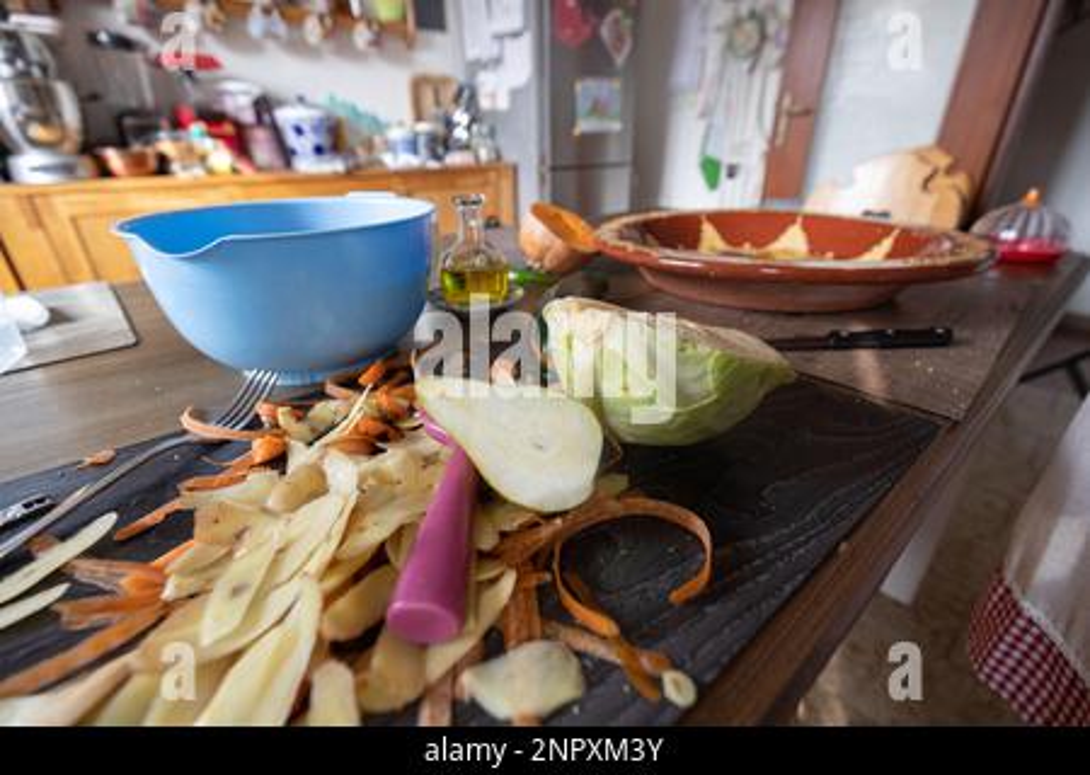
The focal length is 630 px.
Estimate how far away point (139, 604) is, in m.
0.30
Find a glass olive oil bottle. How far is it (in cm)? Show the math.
Location: (473, 260)
Edge pixels: (468, 197), (475, 301)
Apparent span = √((475 - 468)² + (301 - 197)²) = 104 px
True span ≈ 10.4 cm
Distance = focal length × true span / apparent span = 630 × 10.4 / 104 = 63.0 cm
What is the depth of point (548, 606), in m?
0.30
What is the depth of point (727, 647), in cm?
27.7
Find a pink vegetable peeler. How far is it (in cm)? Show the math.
Location: (439, 558)
Edge pixels: (420, 643), (459, 446)
Apparent span = √((459 - 420)² + (643 - 446)²) = 201 px
True span ≈ 8.6 cm
Distance = focal length × true span / apparent span = 630 × 8.6 / 201 = 27.0 cm
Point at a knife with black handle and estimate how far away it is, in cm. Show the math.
Location: (868, 340)
Edge pixels: (771, 345), (953, 337)
Apparent span = √((953 - 771)² + (345 - 337)²) = 182 px
True span ≈ 15.8 cm
Distance = focal length × true span / apparent span = 630 × 15.8 / 182 = 54.7 cm
